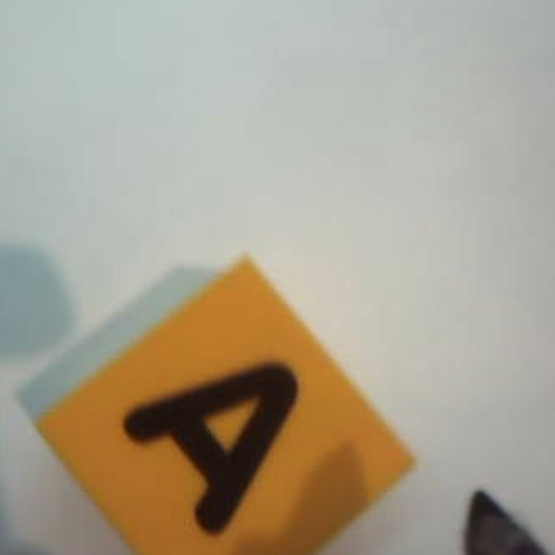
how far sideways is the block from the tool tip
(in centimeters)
0.6cm to the right
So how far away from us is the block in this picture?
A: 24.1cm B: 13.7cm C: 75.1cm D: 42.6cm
B: 13.7cm
